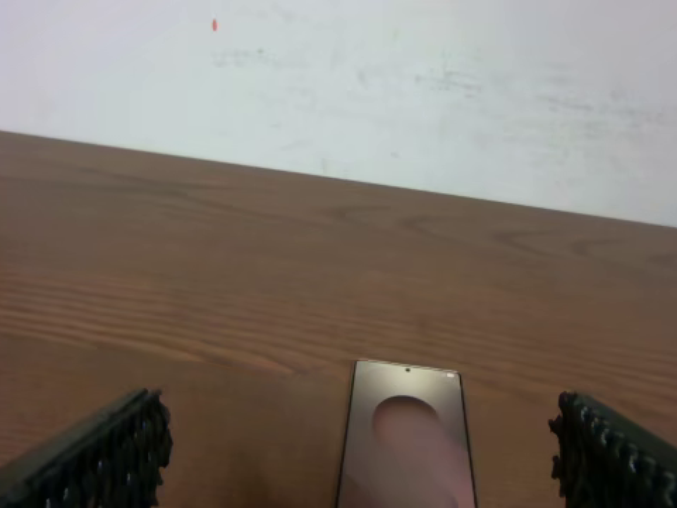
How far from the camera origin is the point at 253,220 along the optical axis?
48.8 cm

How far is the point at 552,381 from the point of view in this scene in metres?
0.333

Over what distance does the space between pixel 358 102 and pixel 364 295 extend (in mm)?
269

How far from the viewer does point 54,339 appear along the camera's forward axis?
1.060 ft

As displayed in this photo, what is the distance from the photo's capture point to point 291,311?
373 mm

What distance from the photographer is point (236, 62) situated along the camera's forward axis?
0.546 m

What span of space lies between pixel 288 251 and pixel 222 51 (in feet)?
0.874

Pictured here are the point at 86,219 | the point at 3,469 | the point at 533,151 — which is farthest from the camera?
the point at 533,151

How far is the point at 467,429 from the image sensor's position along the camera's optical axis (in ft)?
0.945

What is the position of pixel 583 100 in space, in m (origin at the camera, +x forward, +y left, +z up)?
(0.531, -0.296, 0.185)

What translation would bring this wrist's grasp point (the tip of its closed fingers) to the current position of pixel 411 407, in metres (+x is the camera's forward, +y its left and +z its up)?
(0.205, -0.042, -0.067)

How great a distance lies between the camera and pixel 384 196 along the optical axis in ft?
1.886

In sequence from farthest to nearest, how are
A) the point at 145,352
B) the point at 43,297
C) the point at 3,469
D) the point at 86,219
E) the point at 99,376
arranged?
the point at 86,219
the point at 43,297
the point at 145,352
the point at 99,376
the point at 3,469

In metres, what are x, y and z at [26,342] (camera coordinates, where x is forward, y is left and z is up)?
(0.320, 0.208, -0.059)

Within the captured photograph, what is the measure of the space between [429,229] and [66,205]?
1.235ft

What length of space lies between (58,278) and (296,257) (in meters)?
0.194

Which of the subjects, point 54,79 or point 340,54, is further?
point 54,79

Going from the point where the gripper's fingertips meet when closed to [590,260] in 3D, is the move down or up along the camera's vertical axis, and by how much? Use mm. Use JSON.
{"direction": "up", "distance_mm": 27}

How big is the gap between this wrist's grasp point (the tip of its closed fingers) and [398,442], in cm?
20.3

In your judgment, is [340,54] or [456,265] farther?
[340,54]

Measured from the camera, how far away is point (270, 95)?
56.2 centimetres

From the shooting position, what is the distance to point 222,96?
0.568m

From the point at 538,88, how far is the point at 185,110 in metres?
0.430

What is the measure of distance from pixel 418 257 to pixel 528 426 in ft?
0.674

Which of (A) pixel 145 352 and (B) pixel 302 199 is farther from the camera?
(B) pixel 302 199

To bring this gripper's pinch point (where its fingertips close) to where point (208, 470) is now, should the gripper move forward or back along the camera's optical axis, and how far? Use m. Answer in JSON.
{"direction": "forward", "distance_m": 0.159}

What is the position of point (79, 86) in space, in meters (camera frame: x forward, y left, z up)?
(0.579, 0.314, 0.204)
